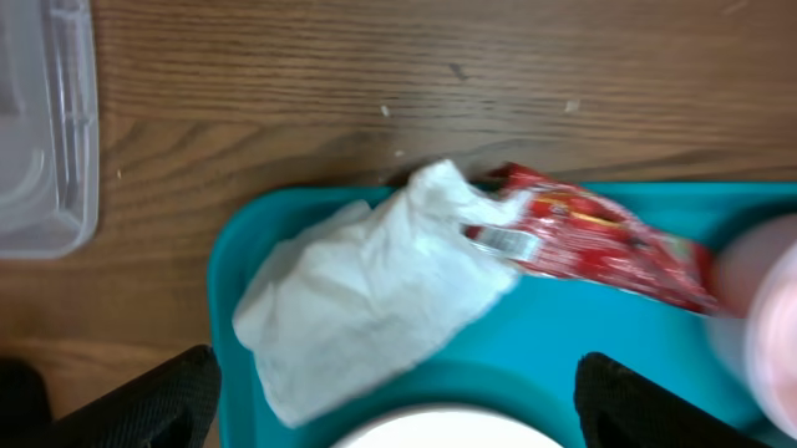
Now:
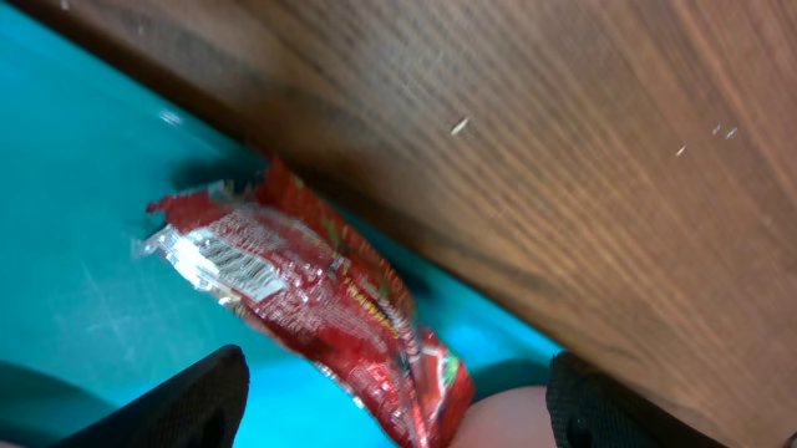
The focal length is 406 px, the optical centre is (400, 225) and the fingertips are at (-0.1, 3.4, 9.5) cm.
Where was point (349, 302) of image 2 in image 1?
[583, 225]
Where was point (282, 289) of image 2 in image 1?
[537, 243]
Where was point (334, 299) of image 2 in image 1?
[572, 229]
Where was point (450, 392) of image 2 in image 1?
[693, 259]
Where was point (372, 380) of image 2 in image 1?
[628, 272]
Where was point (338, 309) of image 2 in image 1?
[579, 235]
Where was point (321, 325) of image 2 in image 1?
[576, 253]
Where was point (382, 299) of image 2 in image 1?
[599, 211]
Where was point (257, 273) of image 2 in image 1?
[518, 241]
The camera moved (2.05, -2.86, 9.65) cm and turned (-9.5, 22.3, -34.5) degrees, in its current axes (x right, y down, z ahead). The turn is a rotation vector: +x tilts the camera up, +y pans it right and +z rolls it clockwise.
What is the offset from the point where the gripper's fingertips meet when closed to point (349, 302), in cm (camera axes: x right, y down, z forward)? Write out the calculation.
In image 1: (583, 225)
Lens distortion: small
Without the rotation = (583, 225) rotated by (9.5, -22.3, 34.5) degrees = (412, 214)
Parallax in y = 214 − 302 = -88 px
Pixels from centre = 214 − 225 = -11 px
Depth = (focal length × move down − pixels from centre × move ahead) ÷ parallax = (406 × (-2.86) − (-11) × 9.65) ÷ (-88) = (-1161.16 − (-106.15)) ÷ (-88) = -1055.01 ÷ (-88) = 12.0 cm
Right of the camera = (x − centre x) × depth ÷ focal length = (349 − 400) × 12.0 ÷ 406 = -1.5 cm
Down from the camera = (y − centre y) × depth ÷ focal length = (302 − 225) × 12.0 ÷ 406 = 2.3 cm
From the fingertips = (right, down, depth) − fingertips = (-1.5, 2.3, 12.0) − (-0.1, 3.4, 9.5) = (-1.4, -1.1, 2.5) cm
Between the fingers? no
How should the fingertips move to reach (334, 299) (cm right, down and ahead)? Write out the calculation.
In image 1: (572, 229)
Lens distortion: small
Without the rotation = (572, 229) rotated by (9.5, -22.3, 34.5) degrees = (402, 212)
Parallax in y = 212 − 299 = -87 px
Pixels from centre = 212 − 225 = -13 px
Depth = (focal length × move down − pixels from centre × move ahead) ÷ parallax = (406 × (-2.86) − (-13) × 9.65) ÷ (-87) = (-1161.16 − (-125.45)) ÷ (-87) = -1035.71 ÷ (-87) = 11.9 cm
Right of the camera = (x − centre x) × depth ÷ focal length = (334 − 400) × 11.9 ÷ 406 = -1.9 cm
Down from the camera = (y − centre y) × depth ÷ focal length = (299 − 225) × 11.9 ÷ 406 = 2.2 cm
From the fingertips = (right, down, depth) − fingertips = (-1.9, 2.2, 11.9) − (-0.1, 3.4, 9.5) = (-1.8, -1.2, 2.4) cm
Between the fingers? no
